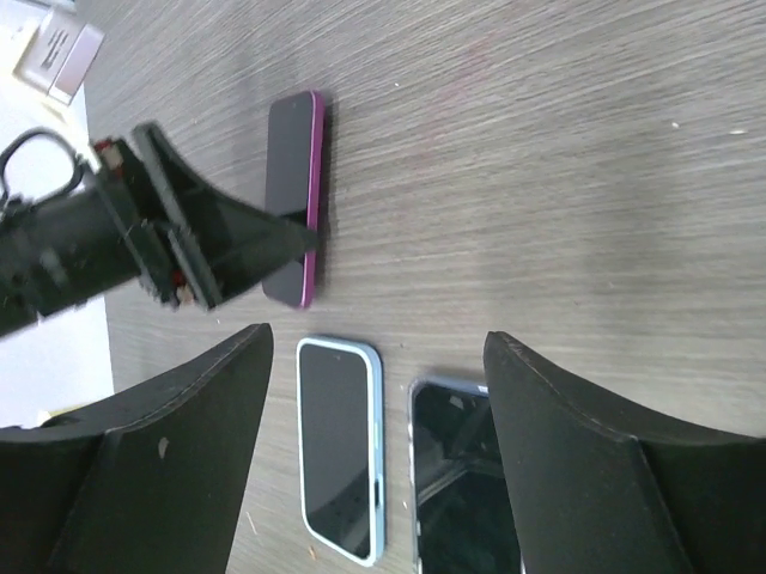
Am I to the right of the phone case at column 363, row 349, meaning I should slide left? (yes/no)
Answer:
yes
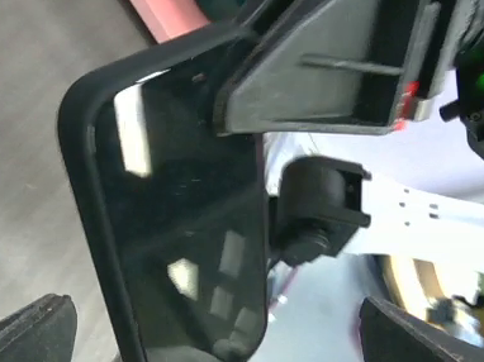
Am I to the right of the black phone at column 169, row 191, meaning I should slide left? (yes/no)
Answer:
yes
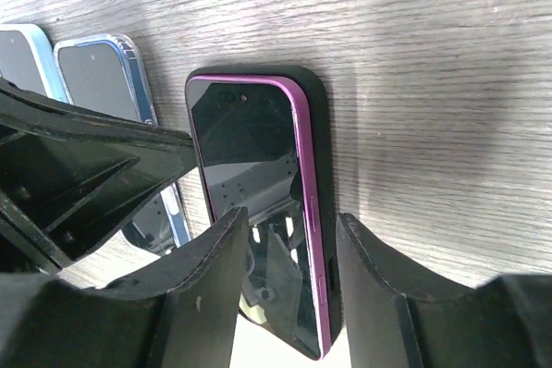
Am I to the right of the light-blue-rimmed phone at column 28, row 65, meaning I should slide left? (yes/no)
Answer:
yes
